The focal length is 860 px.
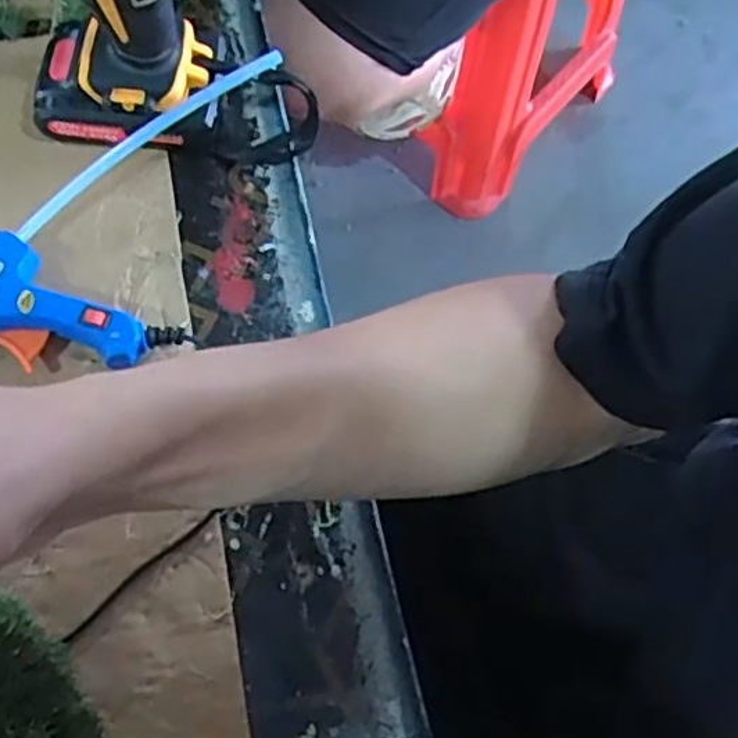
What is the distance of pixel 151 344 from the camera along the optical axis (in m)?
0.45

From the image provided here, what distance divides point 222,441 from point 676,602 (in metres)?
0.28

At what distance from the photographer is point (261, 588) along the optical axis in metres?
0.42

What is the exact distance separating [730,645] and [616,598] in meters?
0.06

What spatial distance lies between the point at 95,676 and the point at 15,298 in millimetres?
191

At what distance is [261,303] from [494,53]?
82.3cm

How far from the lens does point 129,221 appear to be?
1.605 feet

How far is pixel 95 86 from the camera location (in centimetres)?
47.1

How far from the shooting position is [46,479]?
231mm

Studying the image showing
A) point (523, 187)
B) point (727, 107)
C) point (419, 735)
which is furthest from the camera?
point (727, 107)

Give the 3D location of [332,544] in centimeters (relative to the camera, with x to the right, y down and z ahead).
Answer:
(-1.9, 8.5, 42.9)

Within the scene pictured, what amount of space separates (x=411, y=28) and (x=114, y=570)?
77.3 centimetres

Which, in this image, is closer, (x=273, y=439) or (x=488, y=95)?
(x=273, y=439)

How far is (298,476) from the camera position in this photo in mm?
307

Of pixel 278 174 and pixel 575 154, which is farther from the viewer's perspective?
pixel 575 154

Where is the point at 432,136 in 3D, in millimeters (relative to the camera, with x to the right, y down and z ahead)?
(93, -346, 1279)

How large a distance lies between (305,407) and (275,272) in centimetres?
20.4

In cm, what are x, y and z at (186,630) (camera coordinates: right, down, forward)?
(-8.6, 12.2, 40.7)

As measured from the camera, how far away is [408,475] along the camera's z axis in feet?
1.12

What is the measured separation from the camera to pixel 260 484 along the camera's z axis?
0.30 meters

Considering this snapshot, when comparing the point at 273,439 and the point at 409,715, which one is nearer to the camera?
the point at 273,439

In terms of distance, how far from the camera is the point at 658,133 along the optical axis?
1.48m

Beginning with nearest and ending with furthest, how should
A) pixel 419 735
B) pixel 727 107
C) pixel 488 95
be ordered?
pixel 419 735
pixel 488 95
pixel 727 107
